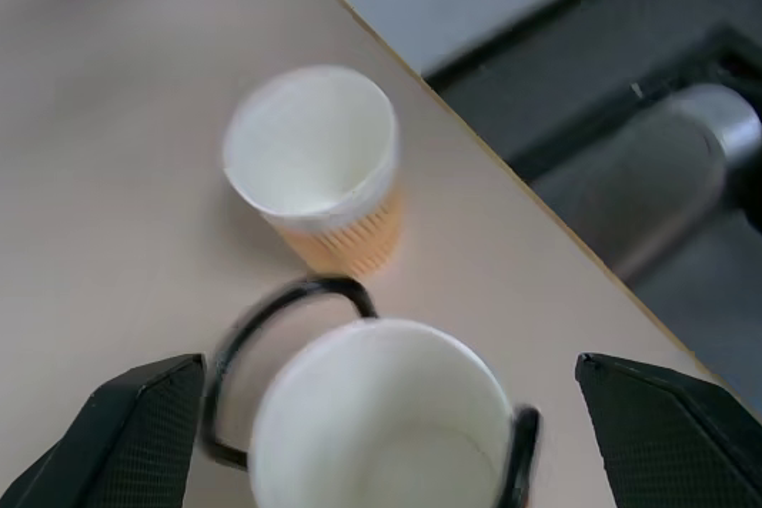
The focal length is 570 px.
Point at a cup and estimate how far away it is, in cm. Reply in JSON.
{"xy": [311, 141], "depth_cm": 25.8}
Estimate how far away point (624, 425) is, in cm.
9.0
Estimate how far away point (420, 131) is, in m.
0.312
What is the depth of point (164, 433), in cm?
8.3
